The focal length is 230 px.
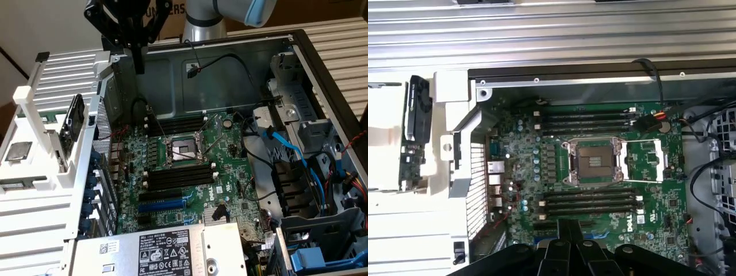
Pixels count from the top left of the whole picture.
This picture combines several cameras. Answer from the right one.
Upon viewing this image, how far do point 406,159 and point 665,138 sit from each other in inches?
15.14

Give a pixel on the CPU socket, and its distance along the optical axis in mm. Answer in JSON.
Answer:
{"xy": [592, 161], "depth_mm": 358}

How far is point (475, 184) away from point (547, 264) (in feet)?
0.70

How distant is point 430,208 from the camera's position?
37.2 cm

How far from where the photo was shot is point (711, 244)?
366 mm

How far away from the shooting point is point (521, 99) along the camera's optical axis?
0.31m

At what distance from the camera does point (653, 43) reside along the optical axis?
382 mm

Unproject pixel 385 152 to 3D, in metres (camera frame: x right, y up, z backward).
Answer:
(-0.267, -0.018, -0.360)

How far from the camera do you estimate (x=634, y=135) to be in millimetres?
362

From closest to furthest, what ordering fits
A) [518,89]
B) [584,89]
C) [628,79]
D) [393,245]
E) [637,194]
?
1. [628,79]
2. [518,89]
3. [584,89]
4. [637,194]
5. [393,245]

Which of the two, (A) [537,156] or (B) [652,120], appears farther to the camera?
(A) [537,156]

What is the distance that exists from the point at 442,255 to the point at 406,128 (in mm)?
217

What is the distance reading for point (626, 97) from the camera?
0.33 m

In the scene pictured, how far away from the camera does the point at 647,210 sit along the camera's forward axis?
1.171 ft

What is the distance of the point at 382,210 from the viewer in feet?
1.22

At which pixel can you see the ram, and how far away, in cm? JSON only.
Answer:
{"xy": [589, 119], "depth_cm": 36.1}

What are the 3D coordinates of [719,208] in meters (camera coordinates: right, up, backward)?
(0.273, -0.111, -0.363)

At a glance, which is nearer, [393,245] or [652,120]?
[652,120]

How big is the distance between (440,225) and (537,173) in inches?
7.25
